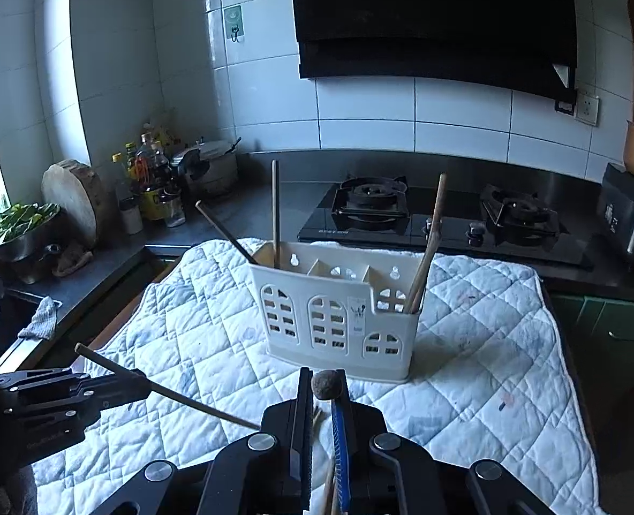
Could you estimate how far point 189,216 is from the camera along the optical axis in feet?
3.27

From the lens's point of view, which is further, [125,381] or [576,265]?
[576,265]

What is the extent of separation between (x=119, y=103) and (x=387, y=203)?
101.3 centimetres

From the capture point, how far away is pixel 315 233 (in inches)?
31.62

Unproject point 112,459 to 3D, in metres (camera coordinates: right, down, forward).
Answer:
(-0.250, 0.234, 0.285)

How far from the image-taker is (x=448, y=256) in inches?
24.90

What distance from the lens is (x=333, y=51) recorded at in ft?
2.99

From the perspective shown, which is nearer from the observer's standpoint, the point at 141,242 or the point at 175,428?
the point at 175,428

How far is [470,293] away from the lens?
0.52 metres

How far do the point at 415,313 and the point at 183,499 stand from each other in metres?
0.30

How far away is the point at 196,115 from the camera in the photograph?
3.927 ft

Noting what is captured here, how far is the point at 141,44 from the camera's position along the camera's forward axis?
982 millimetres

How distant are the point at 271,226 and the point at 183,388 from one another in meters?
0.55

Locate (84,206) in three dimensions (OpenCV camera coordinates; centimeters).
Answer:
(-66.3, -16.7, 77.2)

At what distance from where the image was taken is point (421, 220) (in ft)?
2.78

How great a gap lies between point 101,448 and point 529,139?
1.34 m

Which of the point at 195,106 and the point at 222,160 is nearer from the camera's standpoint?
the point at 222,160

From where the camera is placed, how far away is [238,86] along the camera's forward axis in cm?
110.2

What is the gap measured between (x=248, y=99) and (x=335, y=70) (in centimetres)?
35.9

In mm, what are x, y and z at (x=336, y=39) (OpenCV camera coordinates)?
(61, -701, 884)

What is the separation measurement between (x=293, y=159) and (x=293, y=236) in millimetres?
481

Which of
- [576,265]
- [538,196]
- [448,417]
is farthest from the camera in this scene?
[538,196]

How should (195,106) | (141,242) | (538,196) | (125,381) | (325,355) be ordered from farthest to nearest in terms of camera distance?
(195,106) → (538,196) → (141,242) → (325,355) → (125,381)
